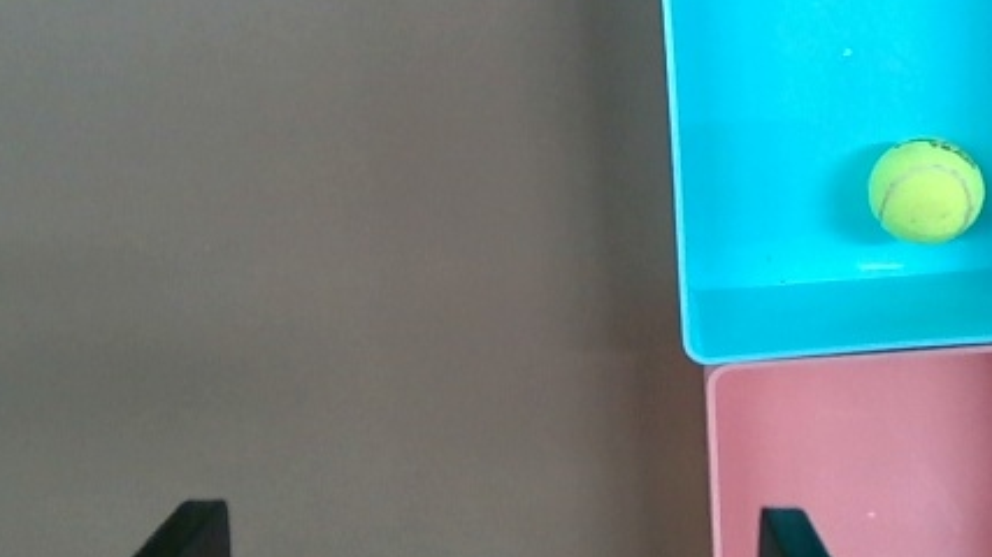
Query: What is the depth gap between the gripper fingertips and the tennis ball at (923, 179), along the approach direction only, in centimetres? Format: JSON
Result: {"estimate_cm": 36.9}
